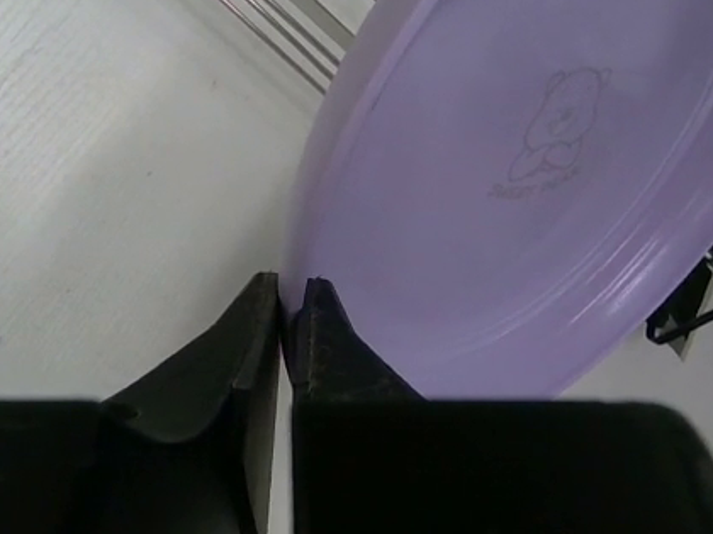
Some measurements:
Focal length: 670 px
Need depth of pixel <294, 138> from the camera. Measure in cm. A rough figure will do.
Roughly 40 centimetres.
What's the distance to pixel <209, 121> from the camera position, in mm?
I'd say 377 millimetres.
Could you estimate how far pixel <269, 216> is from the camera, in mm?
It's roughly 398 millimetres from the lens.
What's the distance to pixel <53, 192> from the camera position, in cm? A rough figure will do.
The depth is 34 centimetres.
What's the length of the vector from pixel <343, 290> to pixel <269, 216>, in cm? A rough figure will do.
That's roughly 24 centimetres.
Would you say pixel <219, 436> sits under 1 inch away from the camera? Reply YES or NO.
NO
